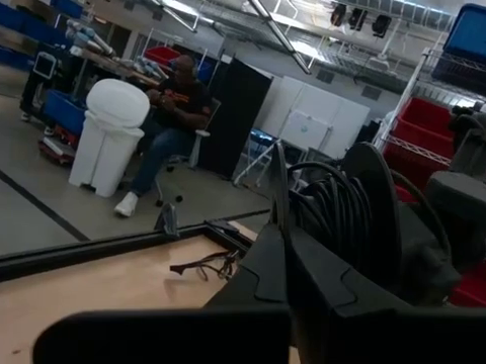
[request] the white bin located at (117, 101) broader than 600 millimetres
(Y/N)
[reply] N
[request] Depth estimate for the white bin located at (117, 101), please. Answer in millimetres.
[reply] 2445
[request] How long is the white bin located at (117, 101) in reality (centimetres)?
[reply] 90.8
